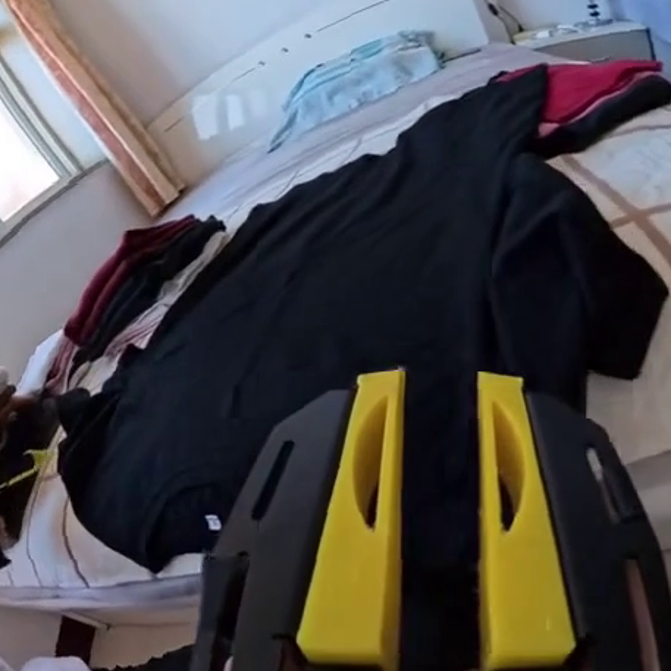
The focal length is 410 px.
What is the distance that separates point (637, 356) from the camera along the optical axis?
0.21 meters

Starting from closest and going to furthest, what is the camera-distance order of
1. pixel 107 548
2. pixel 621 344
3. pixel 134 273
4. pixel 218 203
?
pixel 621 344 → pixel 107 548 → pixel 134 273 → pixel 218 203

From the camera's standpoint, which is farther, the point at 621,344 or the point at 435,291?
the point at 435,291

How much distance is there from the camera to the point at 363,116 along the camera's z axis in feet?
4.86

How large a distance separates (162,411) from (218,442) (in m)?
0.16

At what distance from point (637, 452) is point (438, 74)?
1852mm

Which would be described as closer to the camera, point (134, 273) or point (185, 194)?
point (134, 273)

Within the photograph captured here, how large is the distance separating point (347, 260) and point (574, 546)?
471 mm

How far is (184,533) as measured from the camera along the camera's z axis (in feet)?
1.28

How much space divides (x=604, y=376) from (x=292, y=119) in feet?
7.04

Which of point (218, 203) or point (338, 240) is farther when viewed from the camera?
point (218, 203)

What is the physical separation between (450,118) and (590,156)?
1.119 feet

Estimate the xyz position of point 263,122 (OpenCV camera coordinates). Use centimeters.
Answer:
(-49.2, -131.2, 244.9)

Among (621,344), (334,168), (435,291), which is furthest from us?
(334,168)

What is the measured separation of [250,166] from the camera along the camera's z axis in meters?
1.98

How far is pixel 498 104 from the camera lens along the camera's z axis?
58.5cm

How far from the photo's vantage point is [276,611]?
59 mm

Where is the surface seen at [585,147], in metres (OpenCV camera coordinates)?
(0.288, -0.252, 0.429)

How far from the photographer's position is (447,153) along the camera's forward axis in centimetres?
61.8

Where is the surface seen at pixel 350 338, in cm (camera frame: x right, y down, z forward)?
(1.3, 0.2, 38.0)

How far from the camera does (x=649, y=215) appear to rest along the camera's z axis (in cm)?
27.7

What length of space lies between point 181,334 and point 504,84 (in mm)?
692

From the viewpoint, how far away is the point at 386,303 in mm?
390
